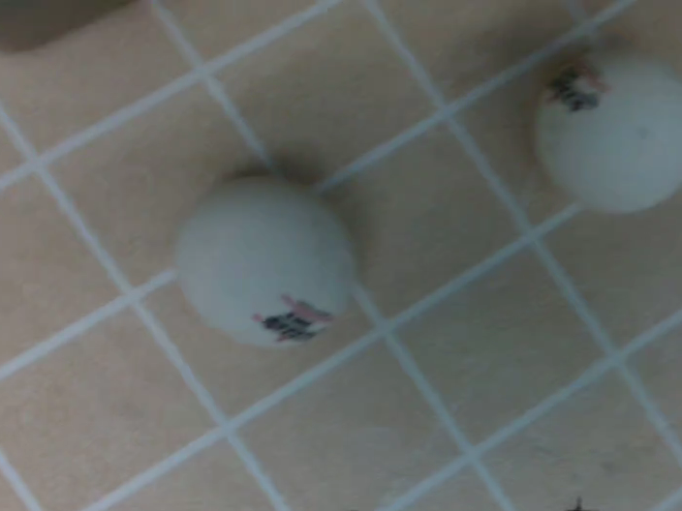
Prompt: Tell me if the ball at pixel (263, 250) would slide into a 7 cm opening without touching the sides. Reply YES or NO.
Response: YES

